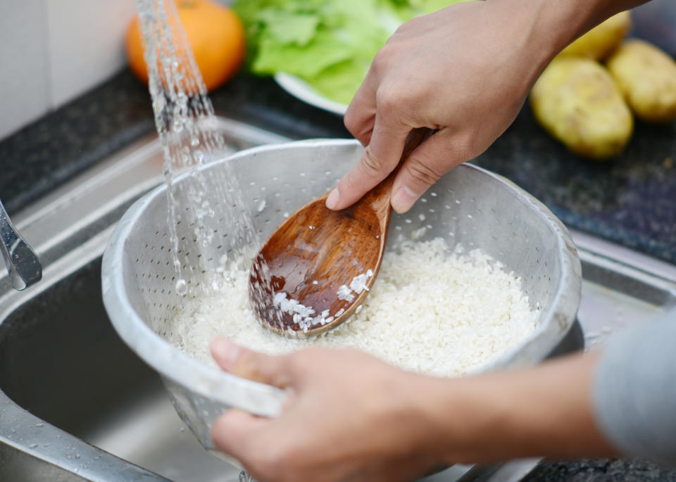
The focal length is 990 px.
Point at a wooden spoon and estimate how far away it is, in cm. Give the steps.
Pixel: (323, 260)
Endpoints: (265, 326), (432, 131)
Size in the image = √((432 - 265)² + (326 - 131)²) = 257 px
Physical size ≈ 14.0 cm
Distance from the camera = focal length · physical size / size in the image = 990 · 14.0 / 257 = 53.9 cm
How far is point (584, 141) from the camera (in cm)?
65.2
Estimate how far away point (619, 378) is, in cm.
35.1
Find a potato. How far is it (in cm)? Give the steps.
Pixel: (582, 108)
Endpoints: (546, 68), (622, 150)
Size in the image = √((622 - 546)² + (150 - 68)²) = 112 px
Physical size ≈ 7.5 cm
Distance from the camera = focal length · physical size / size in the image = 990 · 7.5 / 112 = 66.3 cm
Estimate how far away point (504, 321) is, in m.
0.514
